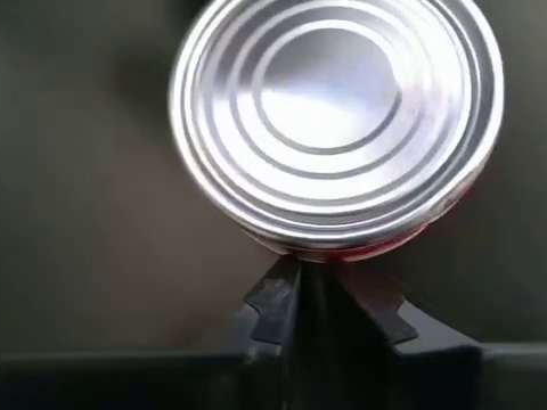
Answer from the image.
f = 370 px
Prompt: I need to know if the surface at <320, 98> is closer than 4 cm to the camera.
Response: No

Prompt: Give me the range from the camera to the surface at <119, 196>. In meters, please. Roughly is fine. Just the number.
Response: 0.13

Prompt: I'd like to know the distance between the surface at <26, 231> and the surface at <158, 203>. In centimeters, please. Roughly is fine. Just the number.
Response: 5

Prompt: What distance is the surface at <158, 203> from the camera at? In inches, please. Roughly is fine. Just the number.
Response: 5

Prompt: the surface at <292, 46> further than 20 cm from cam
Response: No

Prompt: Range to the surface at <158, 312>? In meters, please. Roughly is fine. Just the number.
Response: 0.12

